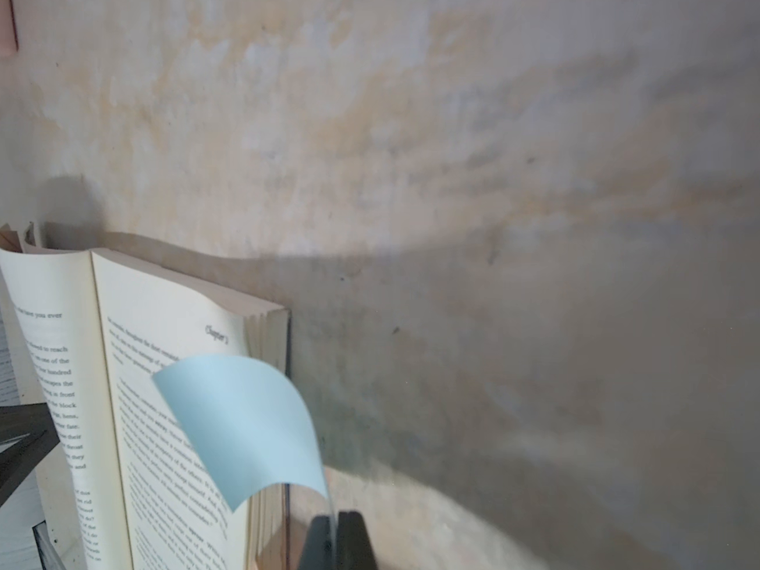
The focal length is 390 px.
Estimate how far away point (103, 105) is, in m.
0.18
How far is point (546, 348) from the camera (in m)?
0.08
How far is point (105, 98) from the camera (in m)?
0.18
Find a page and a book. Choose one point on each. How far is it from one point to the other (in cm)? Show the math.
Page: at (50, 282), depth: about 19.3 cm
Book: at (116, 316), depth: about 18.8 cm
Difference across the image: about 3.8 cm
Depth difference = 19.3 - 18.8 = 0.5 cm
Straight-line distance = sqrt(difference across the image^2 + depth difference^2) = sqrt(3.8^2 + 0.5^2) = 3.8 cm
